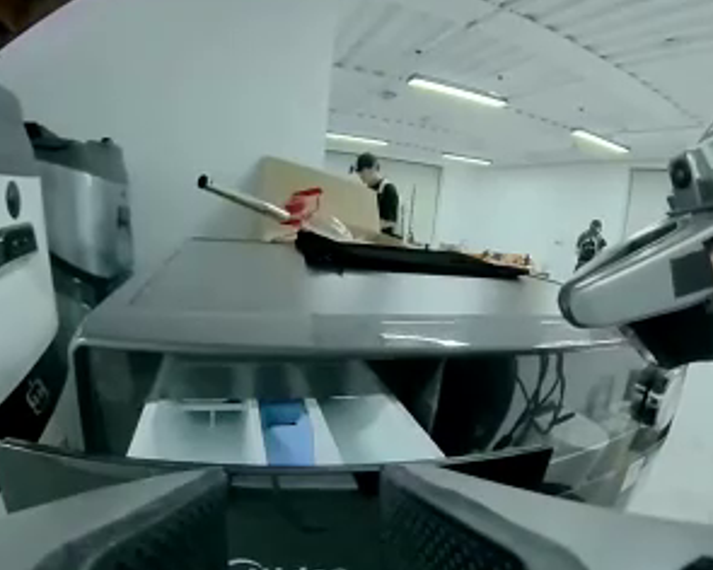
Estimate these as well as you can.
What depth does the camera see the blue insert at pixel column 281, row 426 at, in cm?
19.7

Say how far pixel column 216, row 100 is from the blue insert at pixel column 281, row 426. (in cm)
148.9

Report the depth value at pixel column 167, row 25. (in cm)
114.3

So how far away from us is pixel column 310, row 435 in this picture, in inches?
7.7

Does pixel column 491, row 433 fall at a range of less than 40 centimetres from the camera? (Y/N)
Y

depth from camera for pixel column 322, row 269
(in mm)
439

